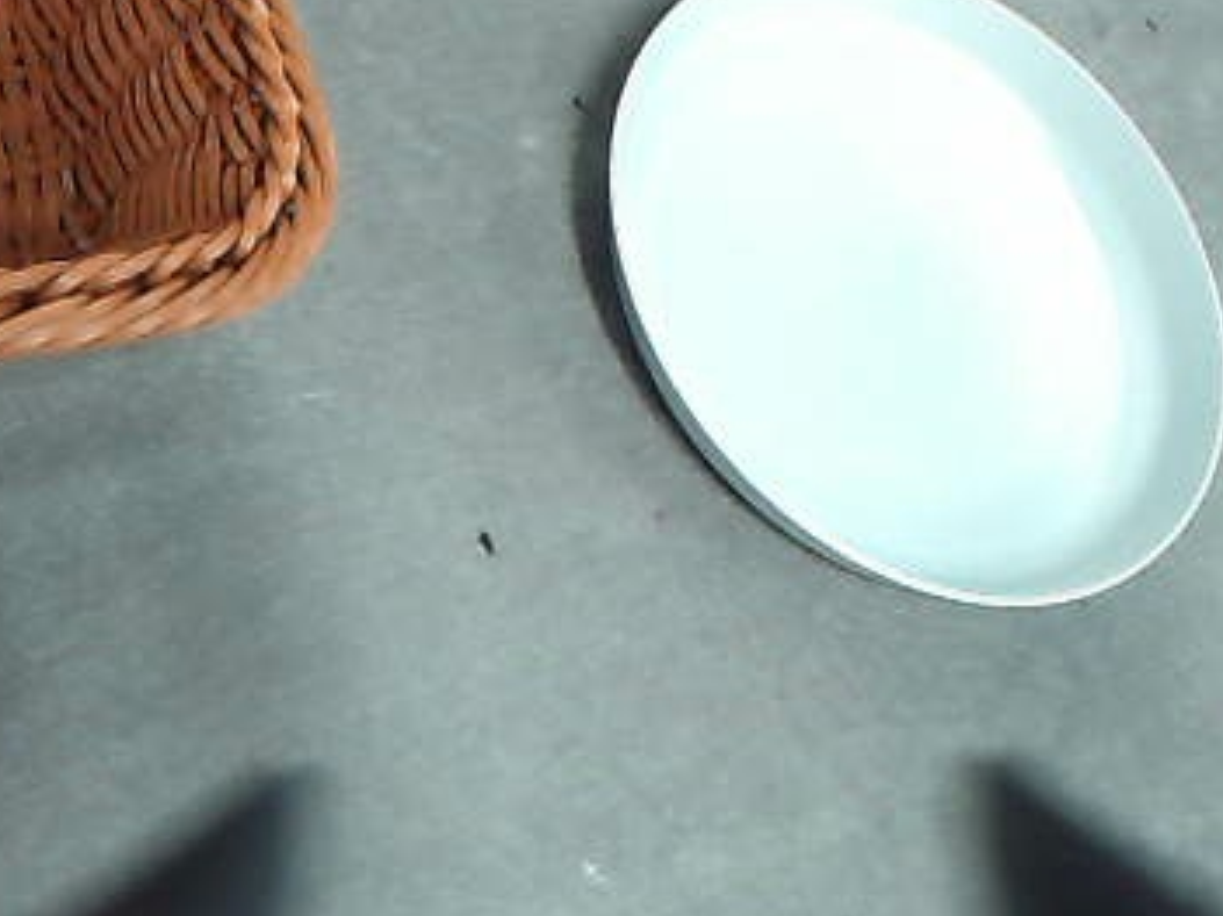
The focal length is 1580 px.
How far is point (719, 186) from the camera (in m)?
0.403
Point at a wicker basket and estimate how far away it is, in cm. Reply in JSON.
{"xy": [116, 179], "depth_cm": 31.8}
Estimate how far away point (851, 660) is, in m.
0.373
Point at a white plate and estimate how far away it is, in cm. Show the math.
Position in the image: (921, 301)
Endpoints: (660, 27), (1172, 539)
Apparent span = √((1172 − 660)² + (539 − 27)²) = 724 px
Actual span ≈ 18.7 cm
Depth = focal length × actual span ÷ apparent span = 1580 × 18.7 ÷ 724 = 40.8 cm
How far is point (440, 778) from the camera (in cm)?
32.0
